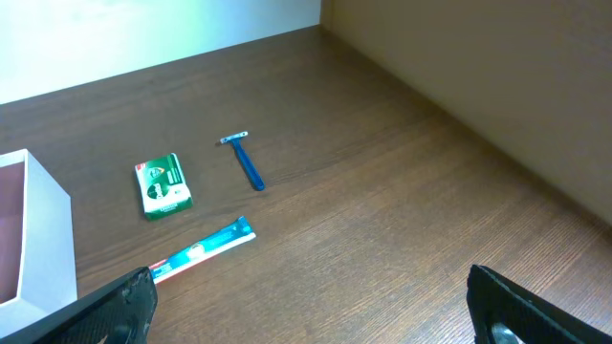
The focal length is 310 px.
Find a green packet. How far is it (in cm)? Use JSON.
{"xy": [164, 191], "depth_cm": 39.9}
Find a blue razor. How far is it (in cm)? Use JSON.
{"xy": [232, 139], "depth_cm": 49.8}
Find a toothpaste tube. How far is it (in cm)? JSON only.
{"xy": [236, 233], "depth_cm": 38.2}
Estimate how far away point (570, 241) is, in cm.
40.2
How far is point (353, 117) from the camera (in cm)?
55.7
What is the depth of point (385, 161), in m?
0.486
